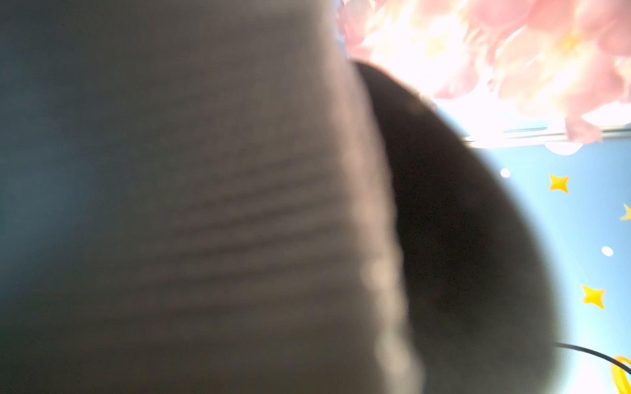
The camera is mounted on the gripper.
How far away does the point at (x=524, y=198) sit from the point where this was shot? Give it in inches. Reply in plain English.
In this image, the depth of the point at (x=524, y=198) is roughly 25.6 inches.
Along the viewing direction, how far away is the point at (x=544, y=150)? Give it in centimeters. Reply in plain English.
In this image, the depth of the point at (x=544, y=150) is roughly 65.7 centimeters.
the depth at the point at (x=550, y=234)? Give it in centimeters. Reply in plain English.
In camera coordinates, the point at (x=550, y=234) has a depth of 61.8 centimeters.
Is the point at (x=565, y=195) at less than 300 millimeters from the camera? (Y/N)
N
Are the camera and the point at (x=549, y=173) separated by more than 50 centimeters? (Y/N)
Y
